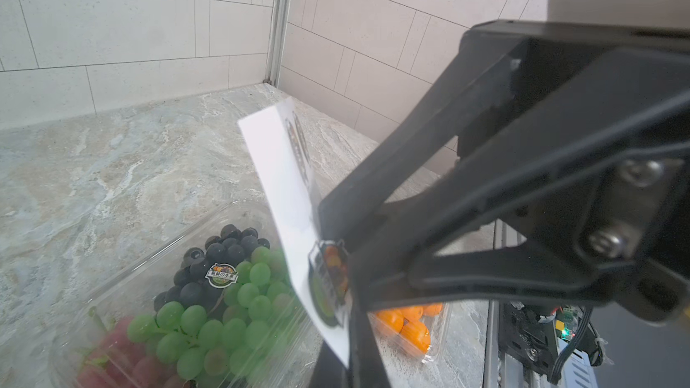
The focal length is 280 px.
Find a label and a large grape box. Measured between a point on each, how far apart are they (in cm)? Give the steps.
Label: pixel (282, 189), depth ≈ 6.7 cm
Large grape box: pixel (130, 345), depth ≈ 20.9 cm
Offset in the image plane ≈ 19.6 cm
Depth offset = 20.9 - 6.7 = 14.2 cm
Total distance = sqrt(offset in the image plane^2 + depth offset^2) = sqrt(19.6^2 + 14.2^2) = 24.2 cm
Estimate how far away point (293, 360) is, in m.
0.257
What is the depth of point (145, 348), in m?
0.208
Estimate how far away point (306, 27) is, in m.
0.764
